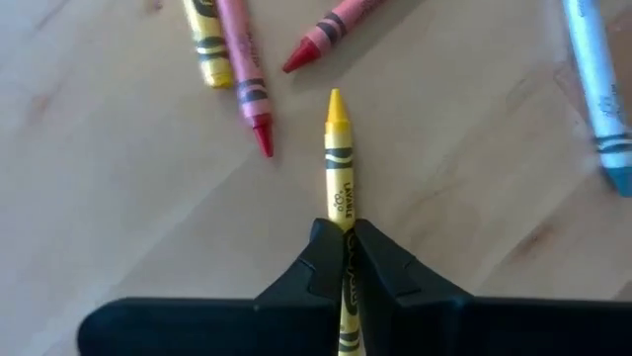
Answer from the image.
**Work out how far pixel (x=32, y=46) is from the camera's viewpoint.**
9.2 cm.

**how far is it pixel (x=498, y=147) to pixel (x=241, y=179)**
9.0 cm.

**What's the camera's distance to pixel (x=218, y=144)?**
10.2 cm.

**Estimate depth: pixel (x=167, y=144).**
10.0 cm.

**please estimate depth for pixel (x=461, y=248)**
11.5 cm.

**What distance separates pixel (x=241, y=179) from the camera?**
10.3 cm.

